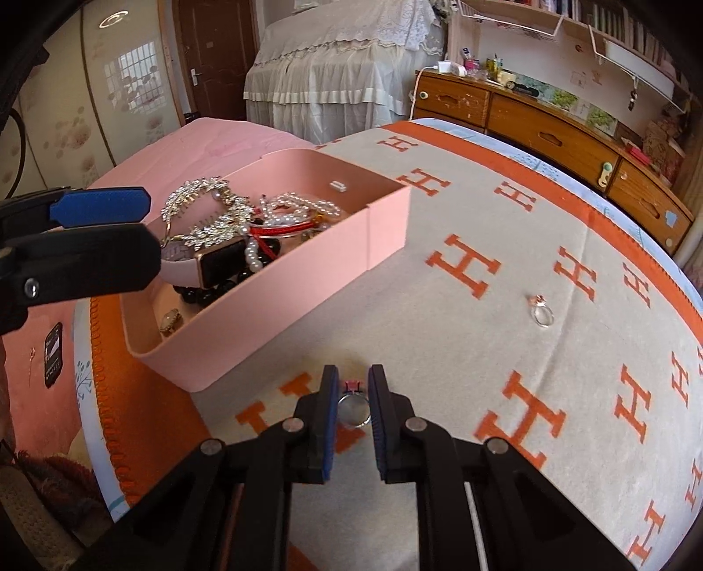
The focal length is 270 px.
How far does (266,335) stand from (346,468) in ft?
0.263

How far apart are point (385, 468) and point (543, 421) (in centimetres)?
10.1

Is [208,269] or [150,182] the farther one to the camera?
[150,182]

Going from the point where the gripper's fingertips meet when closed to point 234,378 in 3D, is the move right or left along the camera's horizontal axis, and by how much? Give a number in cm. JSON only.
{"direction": "left", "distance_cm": 6.5}

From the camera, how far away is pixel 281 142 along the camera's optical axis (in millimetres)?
689

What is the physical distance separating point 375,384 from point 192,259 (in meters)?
0.120

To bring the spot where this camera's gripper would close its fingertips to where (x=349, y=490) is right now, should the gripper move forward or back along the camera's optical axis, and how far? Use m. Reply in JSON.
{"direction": "back", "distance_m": 0.032}

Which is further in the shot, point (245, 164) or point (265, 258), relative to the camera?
point (245, 164)

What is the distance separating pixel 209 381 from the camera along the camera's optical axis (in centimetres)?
12.7

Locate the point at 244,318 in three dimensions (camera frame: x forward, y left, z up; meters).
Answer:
(0.121, 0.052, -0.008)

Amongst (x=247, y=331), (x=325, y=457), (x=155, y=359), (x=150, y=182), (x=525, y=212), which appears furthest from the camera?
(x=150, y=182)

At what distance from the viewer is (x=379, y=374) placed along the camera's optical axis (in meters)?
0.110

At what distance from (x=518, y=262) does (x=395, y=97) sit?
1163 mm

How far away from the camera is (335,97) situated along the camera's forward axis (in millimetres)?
1038

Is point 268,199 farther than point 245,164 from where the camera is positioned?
No

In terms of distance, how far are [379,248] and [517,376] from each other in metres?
0.113

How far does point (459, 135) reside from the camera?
36.2cm

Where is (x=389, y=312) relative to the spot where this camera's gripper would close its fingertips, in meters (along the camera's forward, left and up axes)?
(0.024, -0.020, 0.031)

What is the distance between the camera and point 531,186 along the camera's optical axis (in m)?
0.255

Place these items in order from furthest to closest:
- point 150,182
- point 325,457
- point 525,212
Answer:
1. point 150,182
2. point 525,212
3. point 325,457

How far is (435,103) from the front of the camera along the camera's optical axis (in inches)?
32.06

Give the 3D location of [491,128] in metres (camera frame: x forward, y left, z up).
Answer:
(0.726, -0.505, 0.634)

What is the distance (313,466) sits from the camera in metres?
0.067

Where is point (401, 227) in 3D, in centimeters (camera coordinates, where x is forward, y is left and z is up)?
(16.9, -3.2, 4.9)

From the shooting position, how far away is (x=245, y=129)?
2.715 ft

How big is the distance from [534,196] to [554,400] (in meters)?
0.240

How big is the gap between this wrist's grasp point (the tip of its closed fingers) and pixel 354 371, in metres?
0.004
